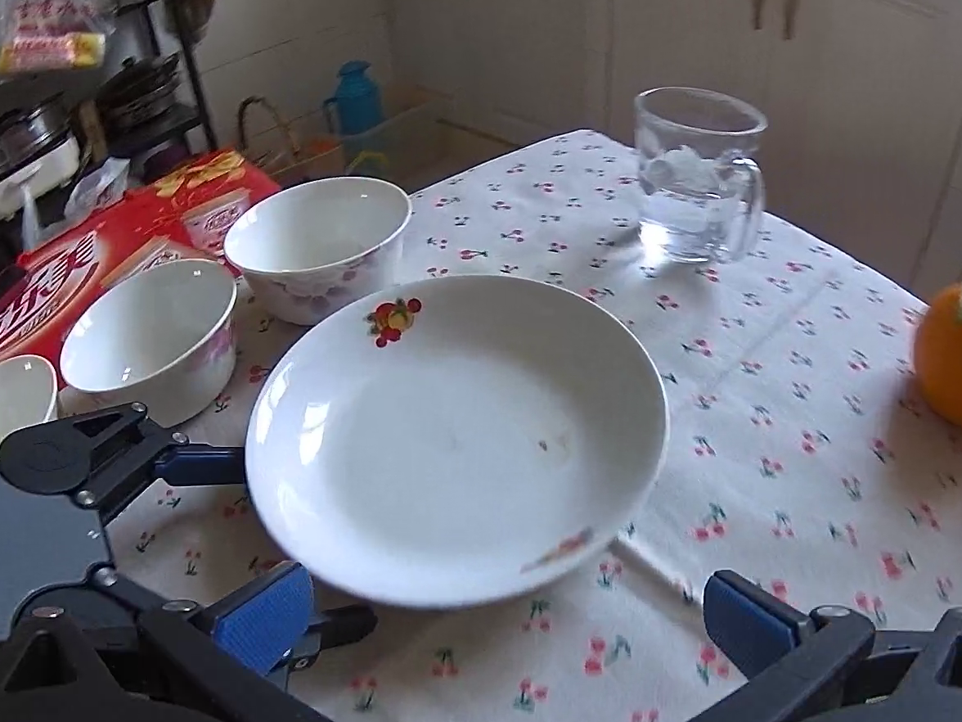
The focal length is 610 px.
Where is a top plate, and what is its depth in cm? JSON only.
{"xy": [456, 439], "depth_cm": 28.5}
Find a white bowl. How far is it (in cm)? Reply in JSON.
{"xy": [315, 247], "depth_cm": 36.4}
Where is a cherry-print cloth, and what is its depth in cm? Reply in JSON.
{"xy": [810, 473], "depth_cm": 26.6}
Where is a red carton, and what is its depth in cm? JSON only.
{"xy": [29, 310], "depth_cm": 44.1}
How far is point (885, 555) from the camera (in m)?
0.235
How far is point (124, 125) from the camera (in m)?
1.079
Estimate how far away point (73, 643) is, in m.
0.068
